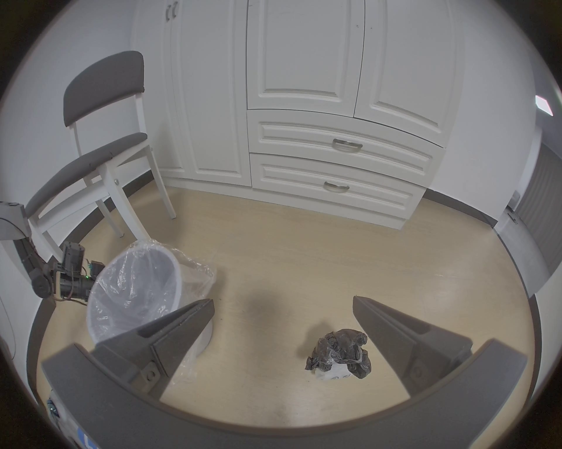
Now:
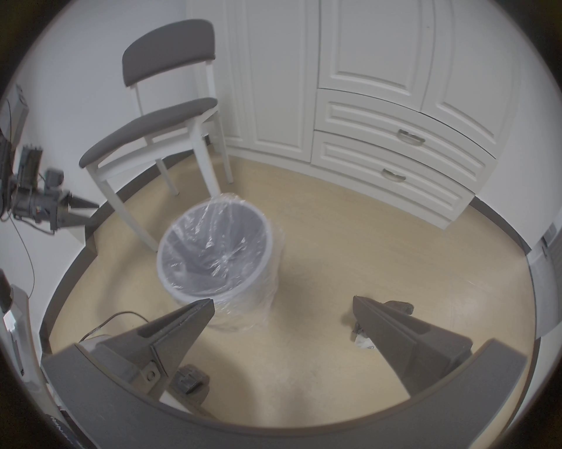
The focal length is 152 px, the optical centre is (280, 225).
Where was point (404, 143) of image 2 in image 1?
[341, 152]
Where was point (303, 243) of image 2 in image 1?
[247, 275]
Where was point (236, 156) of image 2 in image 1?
[181, 188]
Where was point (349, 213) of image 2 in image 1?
[295, 234]
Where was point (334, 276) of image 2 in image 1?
[283, 307]
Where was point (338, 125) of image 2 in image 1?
[272, 145]
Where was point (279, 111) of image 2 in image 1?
[213, 138]
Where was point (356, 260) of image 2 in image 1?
[307, 283]
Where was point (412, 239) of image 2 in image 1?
[367, 248]
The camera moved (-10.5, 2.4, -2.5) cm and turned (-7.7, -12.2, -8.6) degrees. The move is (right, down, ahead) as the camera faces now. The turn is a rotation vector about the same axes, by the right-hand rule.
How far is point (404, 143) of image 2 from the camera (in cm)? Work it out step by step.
Same point in image 1: (341, 152)
Lens distortion: too large to triangulate
Estimated depth ≈ 44.0 cm
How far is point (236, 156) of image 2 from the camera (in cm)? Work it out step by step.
Same point in image 1: (181, 188)
Lens distortion: too large to triangulate
Estimated depth ≈ 101.2 cm
